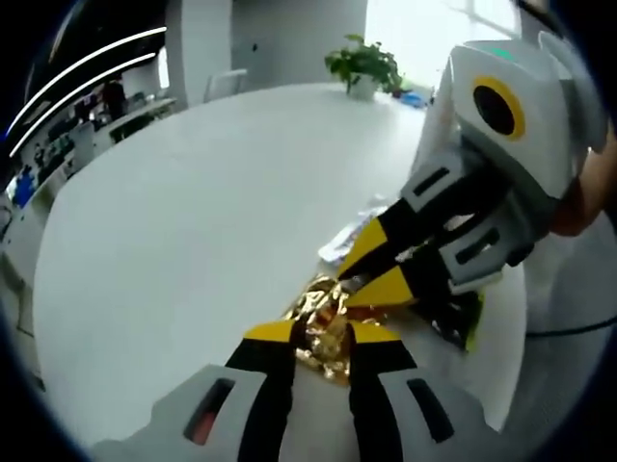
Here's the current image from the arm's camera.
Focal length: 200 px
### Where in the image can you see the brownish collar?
no brownish collar visible

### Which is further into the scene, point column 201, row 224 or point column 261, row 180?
point column 261, row 180

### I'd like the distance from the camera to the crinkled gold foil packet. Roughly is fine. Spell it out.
one hundred twenty-seven millimetres

